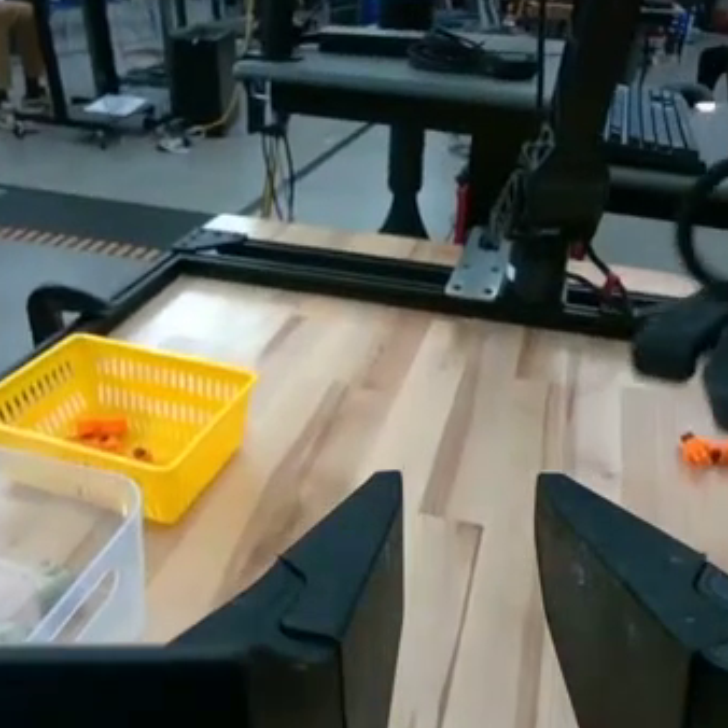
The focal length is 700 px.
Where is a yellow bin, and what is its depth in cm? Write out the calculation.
Position in the image: (179, 395)
Endpoints: (27, 365), (228, 458)
Apparent span = sqrt((228 - 27)**2 + (458 - 365)**2) = 221 px
Actual span ~ 15.4 cm
Depth = focal length * actual span / apparent span = 700 * 15.4 / 221 = 48.8 cm
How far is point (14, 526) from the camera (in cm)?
42.1
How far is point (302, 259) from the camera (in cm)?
74.3
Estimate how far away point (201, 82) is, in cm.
420.2
